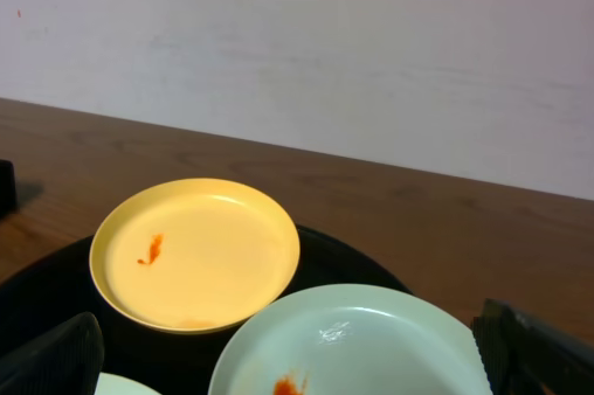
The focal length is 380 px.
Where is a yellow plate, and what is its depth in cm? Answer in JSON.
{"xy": [194, 253], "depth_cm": 35.3}
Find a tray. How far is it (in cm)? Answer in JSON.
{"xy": [168, 361], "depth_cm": 27.2}
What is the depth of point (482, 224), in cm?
46.5
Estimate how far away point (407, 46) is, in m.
0.518
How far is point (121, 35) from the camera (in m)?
0.631
